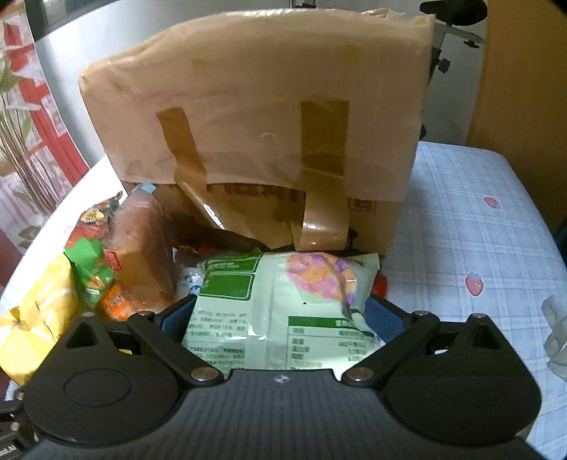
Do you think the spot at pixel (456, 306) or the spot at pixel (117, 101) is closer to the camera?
spot at pixel (117, 101)

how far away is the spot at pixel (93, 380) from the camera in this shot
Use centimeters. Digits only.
4.3

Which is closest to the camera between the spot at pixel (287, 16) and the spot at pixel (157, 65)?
spot at pixel (287, 16)

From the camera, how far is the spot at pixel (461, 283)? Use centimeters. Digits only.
22.2

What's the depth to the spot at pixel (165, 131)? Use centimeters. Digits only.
17.9

